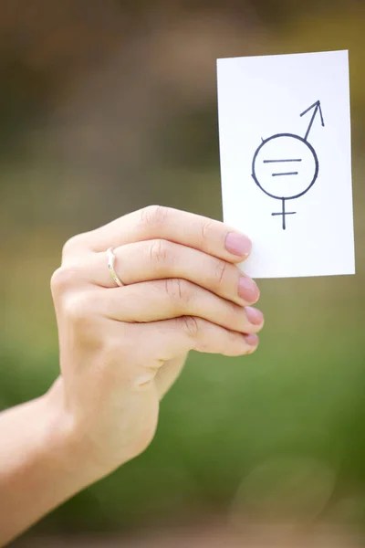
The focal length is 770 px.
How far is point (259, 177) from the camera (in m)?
0.336
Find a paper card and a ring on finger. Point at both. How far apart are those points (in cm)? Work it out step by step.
Paper card: at (288, 161), depth: about 33.7 cm
Ring on finger: at (111, 267), depth: about 32.5 cm
Offset across the image: about 8.9 cm
Depth offset = 33.7 - 32.5 = 1.2 cm
Total distance = sqrt(offset across the image^2 + depth offset^2) = sqrt(8.9^2 + 1.2^2) = 9.0 cm
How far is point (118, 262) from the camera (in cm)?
32.6
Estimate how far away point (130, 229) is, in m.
0.333
